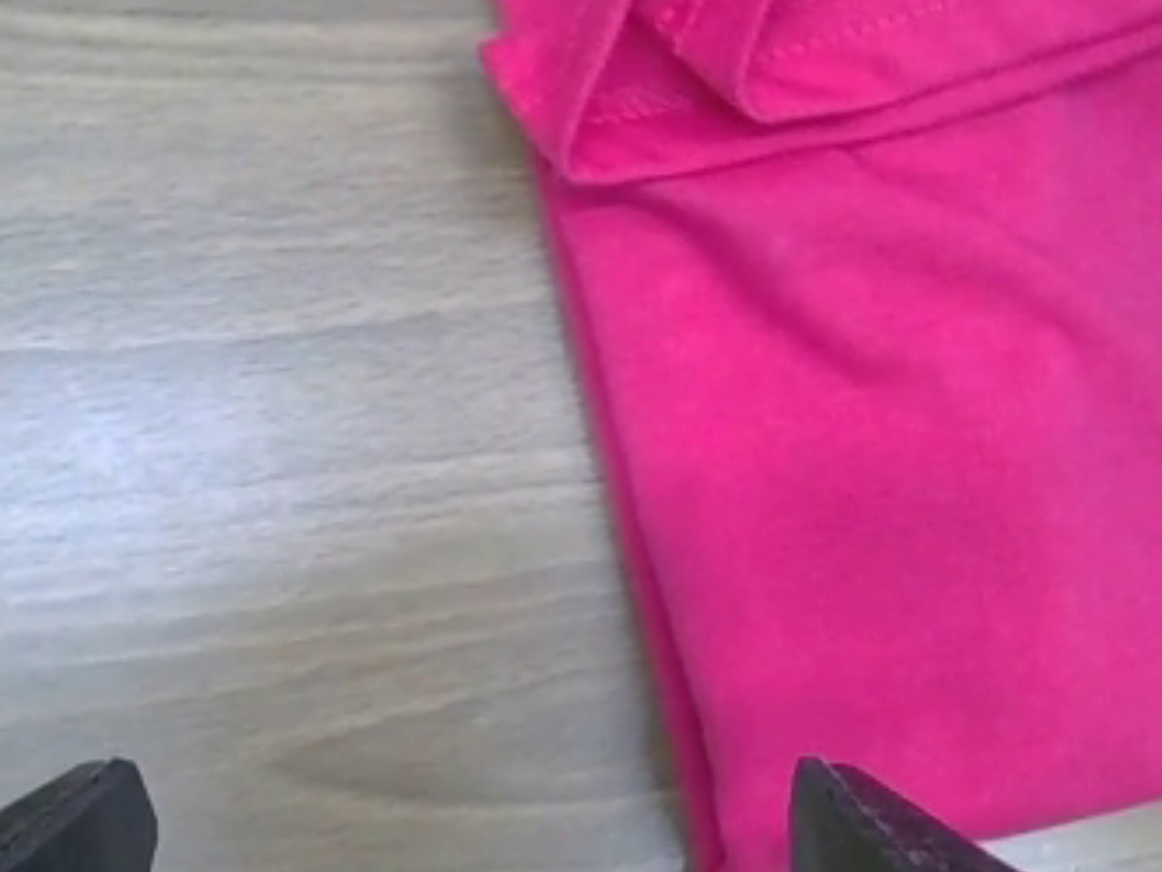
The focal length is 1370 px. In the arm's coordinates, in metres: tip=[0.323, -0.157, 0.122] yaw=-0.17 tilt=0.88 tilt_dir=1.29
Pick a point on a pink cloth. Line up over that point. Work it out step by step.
Pink cloth: pixel (1090, 183)
Where the gripper would land: (416, 717)
Gap right in the image ≈ 0.126 m
Gap up in the image ≈ 0.099 m
Image right, in the arm's axes = (cos(yaw), sin(yaw)) = (cos(-0.17), sin(-0.17)) = (0.986, -0.169)
Image up, in the arm's axes = (-sin(yaw), cos(yaw)) = (0.169, 0.986)
Move = gap right * image right + gap up * image up = 0.126 * (0.986, -0.169) + 0.099 * (0.169, 0.986) = (0.141, 0.076) m
Target = tip + move = (0.323, -0.157) + (0.141, 0.076) = (0.464, -0.081) m
Length of the move = sqrt(0.141^2 + 0.076^2) = 0.160 m
Lined up before the move (within 0.02 m)? 0.160 >= 0.02, so no
